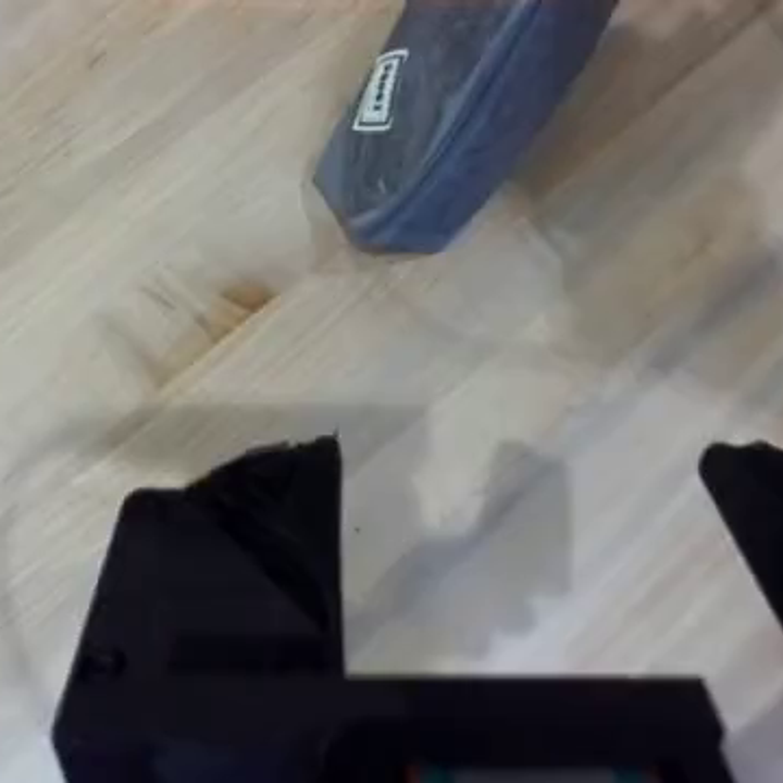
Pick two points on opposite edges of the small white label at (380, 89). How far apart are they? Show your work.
Physical size ≈ 3.6 cm
Edge pixels: (370, 132), (389, 54)
Size in the image = √((389 - 370)² + (132 - 54)²) = 80 px
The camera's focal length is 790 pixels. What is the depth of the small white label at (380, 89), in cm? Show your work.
Depth = focal length · physical size / size in the image = 790 · 3.6 / 80 = 35.5 cm
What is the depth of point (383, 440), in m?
0.390
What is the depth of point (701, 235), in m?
0.421
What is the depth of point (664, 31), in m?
0.429
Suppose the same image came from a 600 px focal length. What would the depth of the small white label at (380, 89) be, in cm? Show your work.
Depth = focal length · physical size / size in the image = 600 · 3.6 / 80 = 27.0 cm
